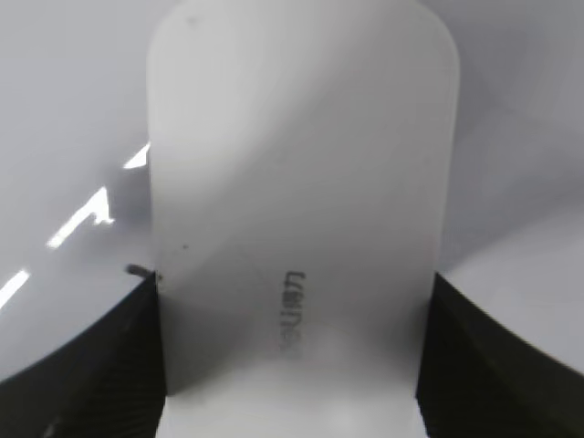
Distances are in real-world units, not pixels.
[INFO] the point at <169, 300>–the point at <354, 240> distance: 44 mm
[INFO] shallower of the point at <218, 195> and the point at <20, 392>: the point at <20, 392>
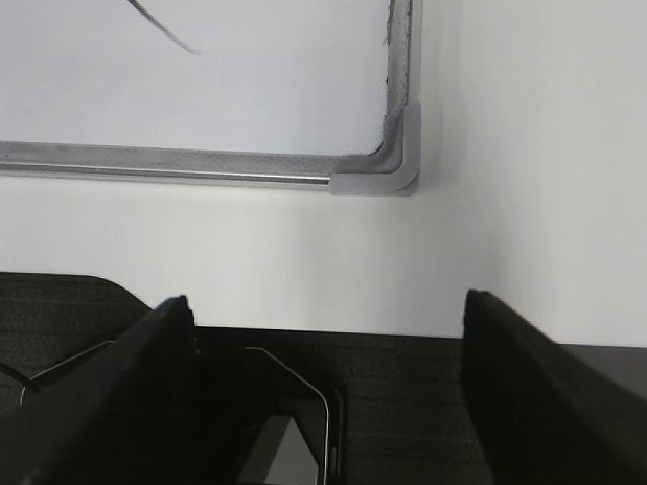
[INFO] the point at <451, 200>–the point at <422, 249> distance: 31 mm
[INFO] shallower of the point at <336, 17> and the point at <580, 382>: the point at <580, 382>
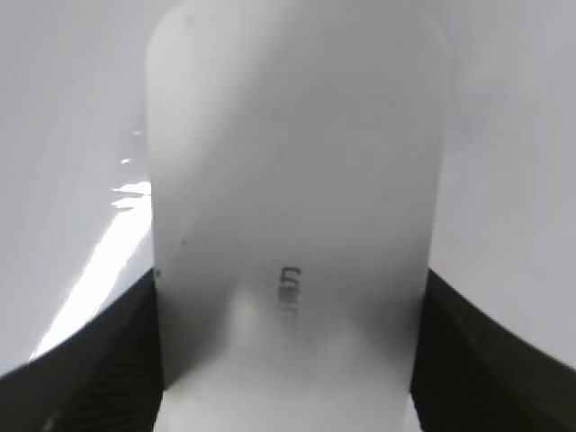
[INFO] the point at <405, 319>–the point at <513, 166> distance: 139 mm
